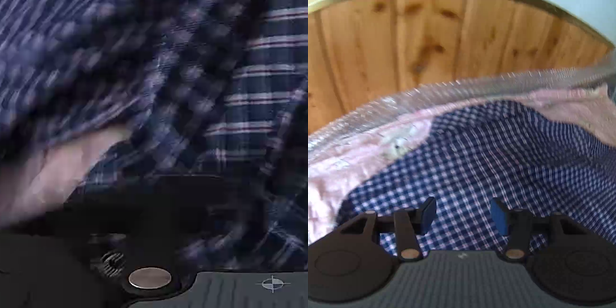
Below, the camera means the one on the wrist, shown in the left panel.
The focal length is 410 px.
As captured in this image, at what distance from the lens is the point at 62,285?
6.6 centimetres

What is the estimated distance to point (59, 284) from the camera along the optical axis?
6.7 centimetres

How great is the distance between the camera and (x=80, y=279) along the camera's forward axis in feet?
0.222

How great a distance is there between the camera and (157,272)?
0.070 meters

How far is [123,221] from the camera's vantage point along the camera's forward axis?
0.090m

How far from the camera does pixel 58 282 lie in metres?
0.067
